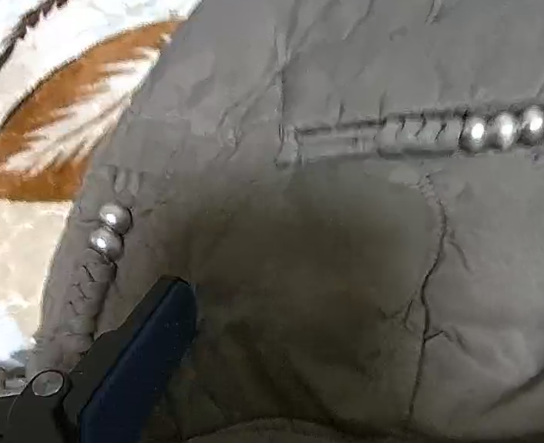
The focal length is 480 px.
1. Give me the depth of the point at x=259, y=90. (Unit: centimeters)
16.7 cm
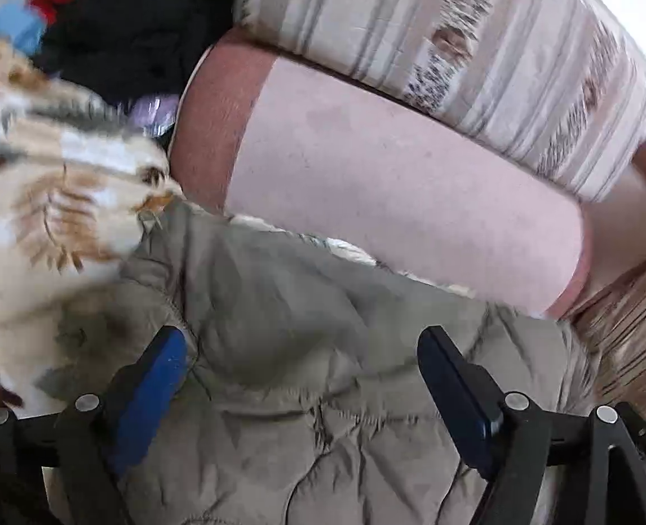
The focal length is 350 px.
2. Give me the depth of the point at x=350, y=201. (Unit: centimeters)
44.0 cm
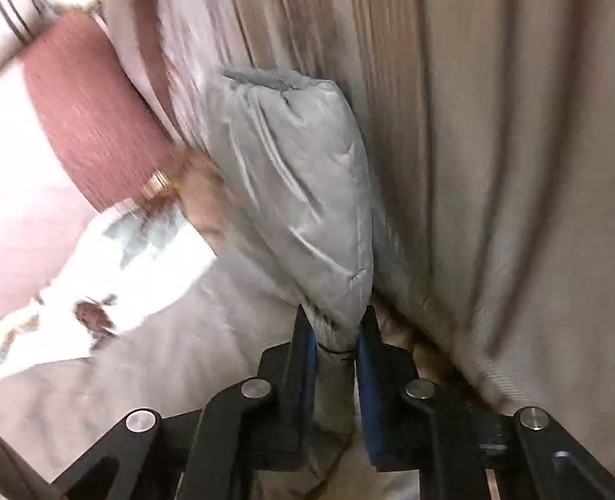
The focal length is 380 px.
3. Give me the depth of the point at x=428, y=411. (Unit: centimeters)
7.1 cm
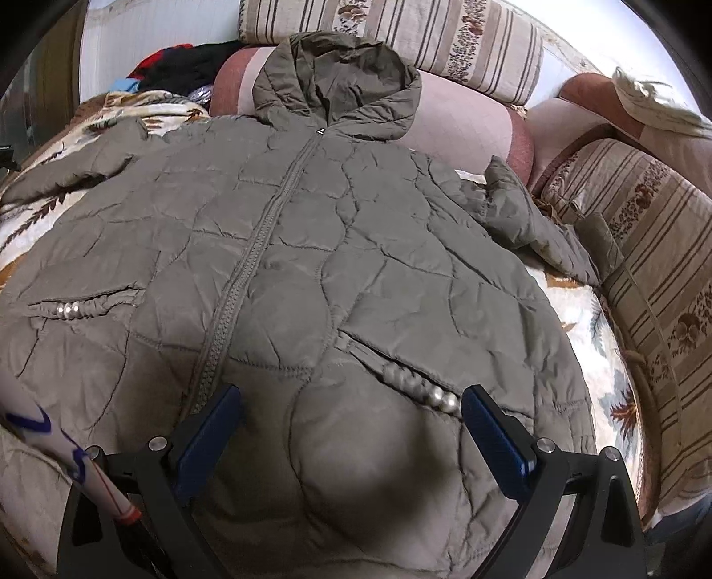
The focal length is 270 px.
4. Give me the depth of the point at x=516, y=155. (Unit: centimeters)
49.3 cm
